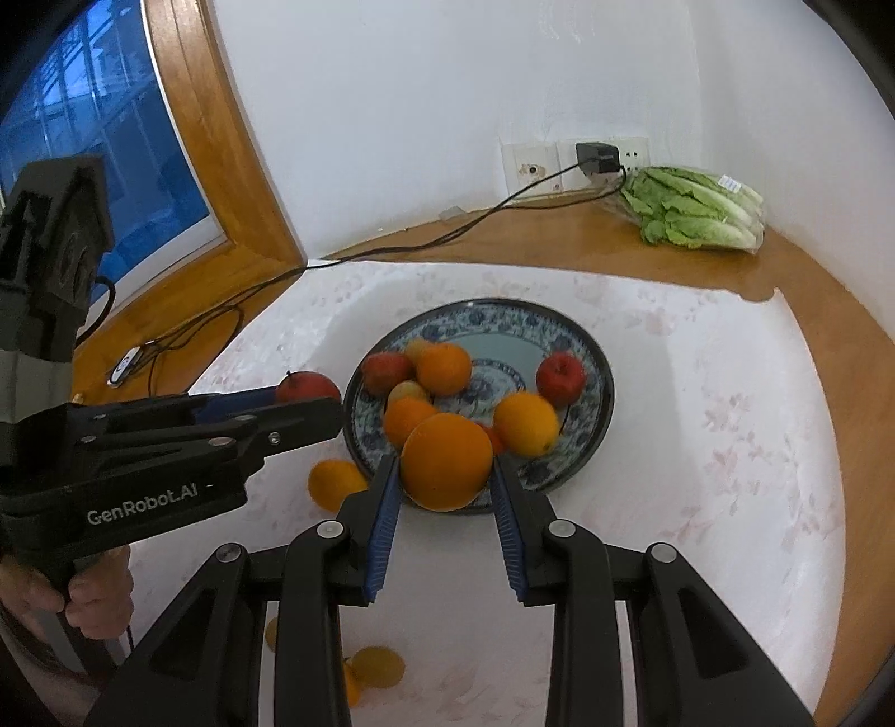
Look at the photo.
(1) Suppose the plugged charger leans over sideways onto the orange near <446, 458>. Which side of the plugged charger should be propped, left or right, camera's view?
Solution: Left.
(2) With x set to the plugged charger's center column, would img[:, :x] contain the orange near <446, 458>'s center?
Solution: Yes.
(3) If you pan a magnifier upward starting at the photo's bottom edge, which of the yellowish fruit near <526, 423> or the plugged charger does it pass over first?
Solution: The yellowish fruit.
(4) Would the yellowish fruit near <526, 423> need a longer hook than the orange near <446, 458> to pull it in to the camera?
Solution: Yes.
(5) Moving your eyes upward from the bottom of the picture, which do you hit first: the plugged charger or the orange near <446, 458>?
Solution: The orange.
